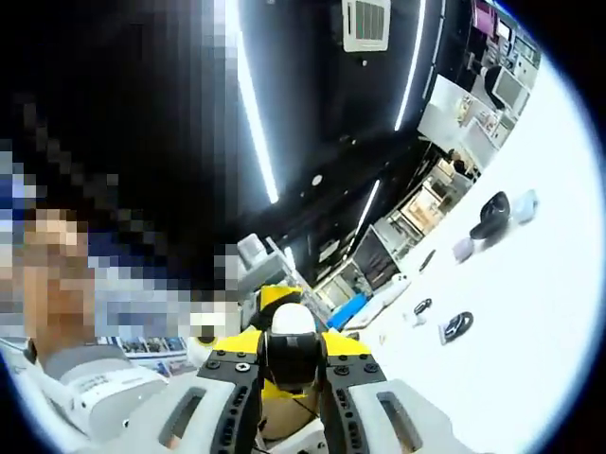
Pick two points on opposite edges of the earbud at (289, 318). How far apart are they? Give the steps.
Real size ≈ 2.4 cm
Opposite edges: (272, 319), (314, 318)
Apparent size = sqrt((314 - 272)^2 + (319 - 318)^2) = 42 px
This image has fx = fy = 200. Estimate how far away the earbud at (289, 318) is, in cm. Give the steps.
Depth = focal length * real size / apparent size = 200 * 2.4 / 42 = 11.4 cm
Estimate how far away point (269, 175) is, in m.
2.50
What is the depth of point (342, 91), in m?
2.14
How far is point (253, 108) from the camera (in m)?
1.61
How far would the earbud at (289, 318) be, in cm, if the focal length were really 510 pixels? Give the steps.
Depth = focal length * real size / apparent size = 510 * 2.4 / 42 = 29.1 cm
